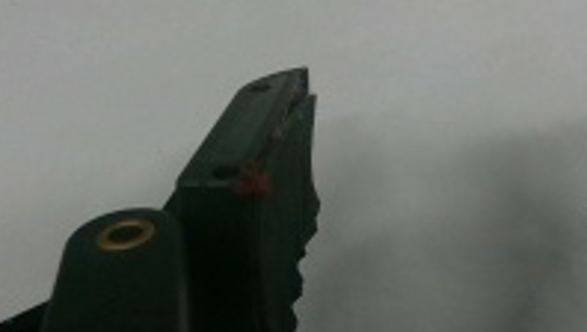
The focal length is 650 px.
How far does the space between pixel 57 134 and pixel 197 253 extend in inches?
3.43

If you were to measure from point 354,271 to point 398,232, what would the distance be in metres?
0.01

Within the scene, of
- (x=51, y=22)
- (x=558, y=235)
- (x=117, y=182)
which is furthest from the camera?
(x=51, y=22)

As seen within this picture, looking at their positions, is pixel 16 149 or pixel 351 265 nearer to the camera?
pixel 351 265

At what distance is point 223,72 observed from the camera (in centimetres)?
15.1

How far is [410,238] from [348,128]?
0.03 meters

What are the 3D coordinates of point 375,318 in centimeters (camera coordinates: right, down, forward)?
(1.5, 2.8, 12.0)

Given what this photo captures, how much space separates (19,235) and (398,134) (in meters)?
0.08

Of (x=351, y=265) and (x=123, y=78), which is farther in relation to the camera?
(x=123, y=78)

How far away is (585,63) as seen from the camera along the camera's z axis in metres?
0.13

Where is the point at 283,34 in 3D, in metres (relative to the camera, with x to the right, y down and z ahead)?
(-0.002, -0.031, 0.153)

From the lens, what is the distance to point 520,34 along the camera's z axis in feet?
0.46

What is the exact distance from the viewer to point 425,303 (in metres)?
0.12

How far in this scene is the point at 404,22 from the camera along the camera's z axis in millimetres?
149

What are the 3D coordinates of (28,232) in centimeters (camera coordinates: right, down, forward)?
(-5.2, 1.3, 14.1)

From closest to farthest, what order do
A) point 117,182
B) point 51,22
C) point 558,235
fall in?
1. point 558,235
2. point 117,182
3. point 51,22

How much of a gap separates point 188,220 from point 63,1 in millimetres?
116

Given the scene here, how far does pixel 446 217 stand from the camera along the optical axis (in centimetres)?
12.6

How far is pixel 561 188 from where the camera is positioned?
124 mm

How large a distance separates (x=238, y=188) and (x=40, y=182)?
0.09m

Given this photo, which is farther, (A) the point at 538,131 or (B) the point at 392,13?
(B) the point at 392,13

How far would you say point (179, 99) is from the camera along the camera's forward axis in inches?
5.89

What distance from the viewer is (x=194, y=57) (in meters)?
0.15
